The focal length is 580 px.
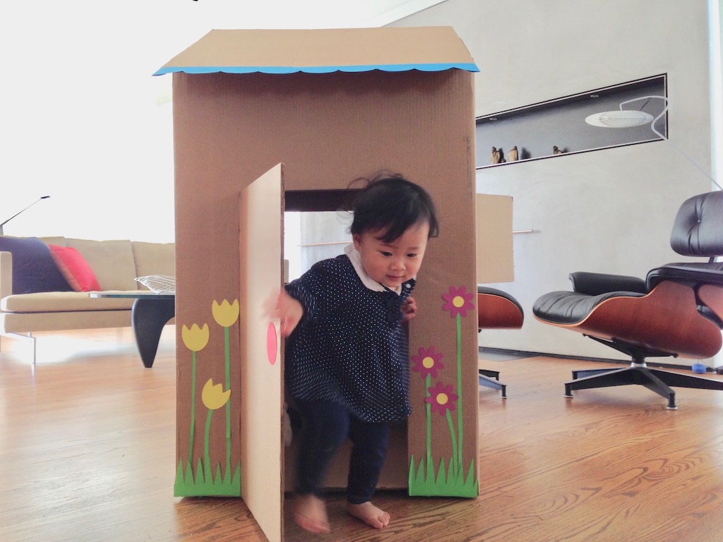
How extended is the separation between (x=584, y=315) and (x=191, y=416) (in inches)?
59.2

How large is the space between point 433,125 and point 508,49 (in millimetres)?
2960

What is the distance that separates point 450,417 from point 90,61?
5.83m

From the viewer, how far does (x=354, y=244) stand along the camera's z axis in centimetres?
115

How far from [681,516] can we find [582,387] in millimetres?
1237

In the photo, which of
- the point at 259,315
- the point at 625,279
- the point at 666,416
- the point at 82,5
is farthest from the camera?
the point at 82,5

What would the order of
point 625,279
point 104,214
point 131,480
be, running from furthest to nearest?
point 104,214
point 625,279
point 131,480

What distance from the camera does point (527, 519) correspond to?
104 centimetres

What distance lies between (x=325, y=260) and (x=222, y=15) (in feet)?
14.4

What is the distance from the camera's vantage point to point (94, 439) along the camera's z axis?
1636 millimetres

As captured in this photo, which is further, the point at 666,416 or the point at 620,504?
the point at 666,416

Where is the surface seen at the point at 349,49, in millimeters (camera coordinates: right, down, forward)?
(-22, -419, 1104)

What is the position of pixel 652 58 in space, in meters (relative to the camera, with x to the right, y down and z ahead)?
(1.54, -1.13, 3.10)

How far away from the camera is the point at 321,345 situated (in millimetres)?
1118

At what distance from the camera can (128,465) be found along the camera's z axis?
54.4 inches

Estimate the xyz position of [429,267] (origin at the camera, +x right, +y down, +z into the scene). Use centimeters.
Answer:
(13, -1, 116)

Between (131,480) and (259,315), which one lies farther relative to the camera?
(131,480)

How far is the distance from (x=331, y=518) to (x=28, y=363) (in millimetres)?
2897

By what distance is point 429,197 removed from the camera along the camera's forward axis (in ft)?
3.66

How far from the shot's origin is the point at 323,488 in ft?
3.56

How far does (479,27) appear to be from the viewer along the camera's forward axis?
154 inches

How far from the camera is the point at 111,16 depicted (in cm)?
478

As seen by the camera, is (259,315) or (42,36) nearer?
(259,315)
